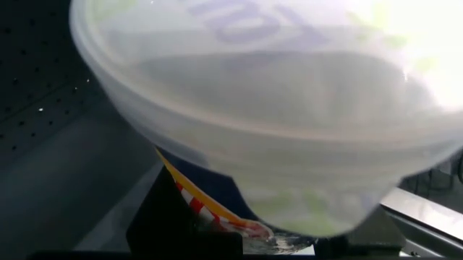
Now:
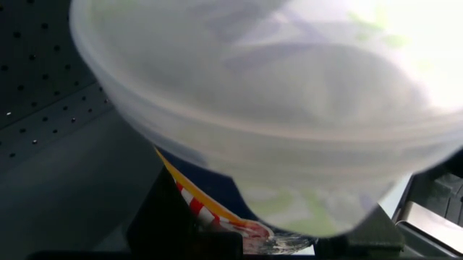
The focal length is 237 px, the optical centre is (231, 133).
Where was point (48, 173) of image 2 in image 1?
out of view
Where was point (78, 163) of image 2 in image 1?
[24, 193]
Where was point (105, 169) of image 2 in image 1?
[55, 195]
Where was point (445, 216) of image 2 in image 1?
[416, 192]
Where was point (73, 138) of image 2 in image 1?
[17, 166]
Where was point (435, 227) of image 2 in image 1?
[407, 204]
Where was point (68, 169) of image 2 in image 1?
[12, 201]
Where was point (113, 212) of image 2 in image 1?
[65, 240]
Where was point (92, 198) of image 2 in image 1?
[42, 228]
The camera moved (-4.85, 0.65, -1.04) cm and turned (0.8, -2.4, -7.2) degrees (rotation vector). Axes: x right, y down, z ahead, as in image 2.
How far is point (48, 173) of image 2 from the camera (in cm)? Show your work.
In image 1: out of view, so can't triangulate
Depth: about 28.6 cm
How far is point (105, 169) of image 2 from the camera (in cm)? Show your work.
In image 1: (55, 195)
Lens distortion: small
With the camera's turn undone = (55, 195) rotated by (-0.8, 2.4, 7.2) degrees = (63, 175)
Parallax in x = 63 - 105 = -42 px
Pixels from centre = 63 - 231 = -168 px
Depth = (focal length * move right - pixels from centre * move ahead) / parallax = (237 * (-4.85) - (-168) * (-1.04)) / (-42) = (-1149.45 - 174.72) / (-42) = -1324.17 / (-42) = 31.5 cm
